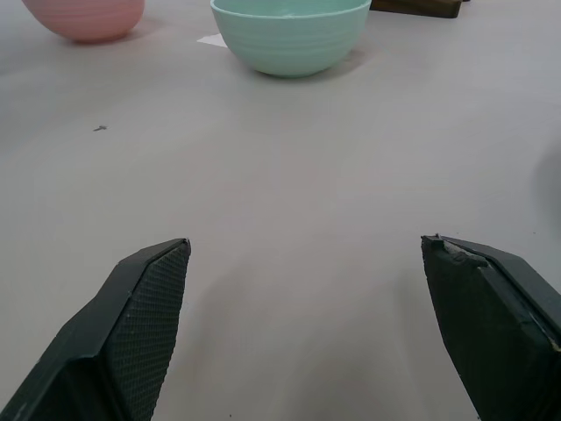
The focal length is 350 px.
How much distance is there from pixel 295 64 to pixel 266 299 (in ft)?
0.649

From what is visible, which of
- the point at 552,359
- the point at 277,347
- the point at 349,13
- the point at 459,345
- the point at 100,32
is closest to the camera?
the point at 552,359

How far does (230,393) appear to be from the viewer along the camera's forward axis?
10.1 centimetres

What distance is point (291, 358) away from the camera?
4.30 inches

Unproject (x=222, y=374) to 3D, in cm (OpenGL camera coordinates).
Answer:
(-1.6, -5.0, -10.4)

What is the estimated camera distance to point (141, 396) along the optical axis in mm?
67

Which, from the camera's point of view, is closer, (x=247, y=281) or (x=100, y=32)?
(x=247, y=281)

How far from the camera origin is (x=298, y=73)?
0.896 ft

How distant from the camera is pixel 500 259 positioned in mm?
74

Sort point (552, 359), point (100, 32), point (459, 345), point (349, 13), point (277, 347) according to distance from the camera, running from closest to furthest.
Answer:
point (552, 359)
point (459, 345)
point (277, 347)
point (349, 13)
point (100, 32)

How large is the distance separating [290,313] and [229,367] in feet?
0.090

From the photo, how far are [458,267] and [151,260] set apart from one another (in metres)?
0.071

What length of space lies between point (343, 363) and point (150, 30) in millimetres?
440

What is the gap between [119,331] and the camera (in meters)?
0.061

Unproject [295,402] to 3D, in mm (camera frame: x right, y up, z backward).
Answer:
(6, -56, -100)

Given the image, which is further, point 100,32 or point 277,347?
point 100,32

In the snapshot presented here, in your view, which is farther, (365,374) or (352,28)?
(352,28)

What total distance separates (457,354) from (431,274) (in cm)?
2.2

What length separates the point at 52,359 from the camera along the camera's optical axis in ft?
0.186

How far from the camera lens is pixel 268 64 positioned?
264 mm

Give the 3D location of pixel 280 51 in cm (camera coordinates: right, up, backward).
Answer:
(0.3, 11.5, -24.9)

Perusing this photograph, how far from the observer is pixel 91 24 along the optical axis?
13.63 inches
